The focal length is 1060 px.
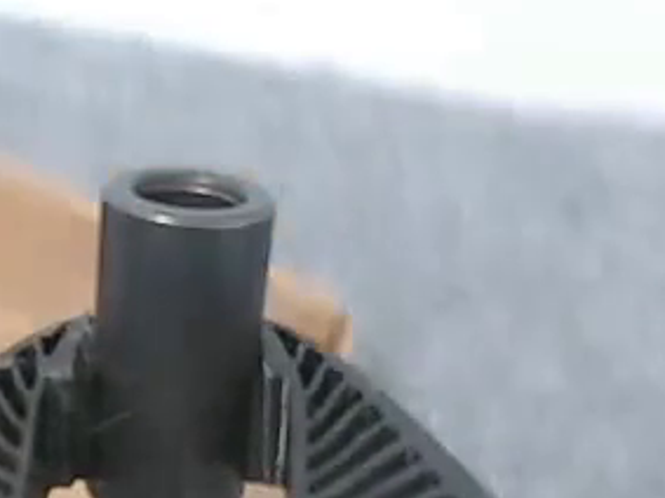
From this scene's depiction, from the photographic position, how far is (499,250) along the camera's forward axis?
1.217ft

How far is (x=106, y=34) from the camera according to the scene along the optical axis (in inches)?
17.07

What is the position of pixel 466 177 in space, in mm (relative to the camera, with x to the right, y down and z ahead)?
(49, -27, 399)

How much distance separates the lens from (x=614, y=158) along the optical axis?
1.375 feet

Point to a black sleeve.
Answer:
(179, 339)

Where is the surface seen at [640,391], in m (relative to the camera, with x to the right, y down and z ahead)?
(0.090, 0.041, 0.338)

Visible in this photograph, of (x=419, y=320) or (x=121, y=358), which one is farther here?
(x=419, y=320)

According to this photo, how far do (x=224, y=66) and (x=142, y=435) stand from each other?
32.8cm

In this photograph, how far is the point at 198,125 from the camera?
406 mm

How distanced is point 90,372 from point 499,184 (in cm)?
29.3

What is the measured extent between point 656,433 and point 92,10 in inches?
10.25

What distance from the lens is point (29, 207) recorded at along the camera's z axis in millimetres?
290

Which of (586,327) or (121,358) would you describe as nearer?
(121,358)

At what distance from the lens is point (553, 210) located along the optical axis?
39.0 centimetres

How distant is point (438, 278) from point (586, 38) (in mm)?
123

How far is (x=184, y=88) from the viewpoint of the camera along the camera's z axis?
42.1cm

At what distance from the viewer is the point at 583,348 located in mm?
345

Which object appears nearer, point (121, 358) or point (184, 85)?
point (121, 358)
